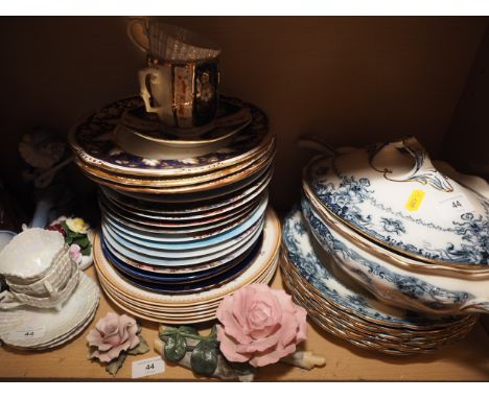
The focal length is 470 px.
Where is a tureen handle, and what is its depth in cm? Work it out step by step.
Location: (408, 164)
Endpoints: (370, 149), (452, 187)
Span in pixels = √((452 - 370)² + (187 - 149)²) = 90 px
Real span ≈ 10.3 cm
Distance = focal length × real span / span in pixels = 470 × 10.3 / 90 = 53.8 cm
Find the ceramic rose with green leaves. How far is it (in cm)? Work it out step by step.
Location: (242, 336)
Endpoints: (157, 351), (305, 322)
Span in pixels = √((305 - 157)² + (351 - 322)²) = 151 px
Real span ≈ 16.7 cm
Distance = focal length × real span / span in pixels = 470 × 16.7 / 151 = 52.0 cm
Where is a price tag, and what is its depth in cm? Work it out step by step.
Location: (456, 205)
Endpoints: (439, 205), (471, 204)
Span in pixels = √((471 - 439)² + (205 - 204)²) = 32 px
Real span ≈ 3.4 cm
Distance = focal length × real span / span in pixels = 470 × 3.4 / 32 = 49.9 cm
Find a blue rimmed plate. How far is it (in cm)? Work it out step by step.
Location: (121, 161)
Endpoints: (69, 140), (263, 146)
Span in pixels = √((263 - 69)² + (146 - 140)²) = 194 px
Real span ≈ 21.5 cm
Distance = focal length × real span / span in pixels = 470 × 21.5 / 194 = 52.1 cm
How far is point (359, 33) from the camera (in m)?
0.59
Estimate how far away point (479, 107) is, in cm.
60.1
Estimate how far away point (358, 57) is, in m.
0.61
